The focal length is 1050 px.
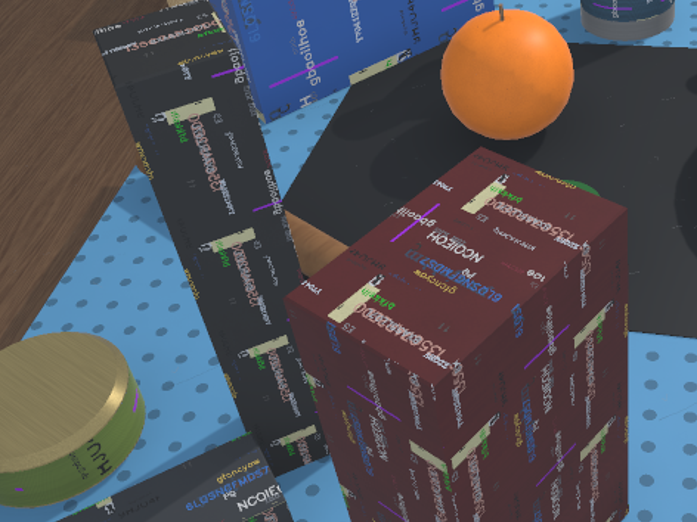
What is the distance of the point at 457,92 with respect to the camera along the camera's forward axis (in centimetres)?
61.6

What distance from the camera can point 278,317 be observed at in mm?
428

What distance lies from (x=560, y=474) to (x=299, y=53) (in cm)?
40.3

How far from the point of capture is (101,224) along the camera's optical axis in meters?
0.655

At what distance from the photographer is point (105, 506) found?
44.3 cm

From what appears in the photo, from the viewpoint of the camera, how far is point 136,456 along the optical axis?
51.0 cm

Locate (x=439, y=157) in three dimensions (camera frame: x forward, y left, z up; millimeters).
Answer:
(647, -56, 65)

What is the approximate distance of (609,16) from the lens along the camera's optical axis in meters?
0.706

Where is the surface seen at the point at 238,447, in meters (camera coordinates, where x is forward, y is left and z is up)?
(0.453, 0.046, -0.079)

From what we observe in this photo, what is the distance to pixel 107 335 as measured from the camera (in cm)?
57.9

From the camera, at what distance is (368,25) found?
0.710 m

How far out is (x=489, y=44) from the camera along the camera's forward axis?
60.1cm

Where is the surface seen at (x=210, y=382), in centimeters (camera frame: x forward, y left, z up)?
(53.8, 6.9, -6.1)
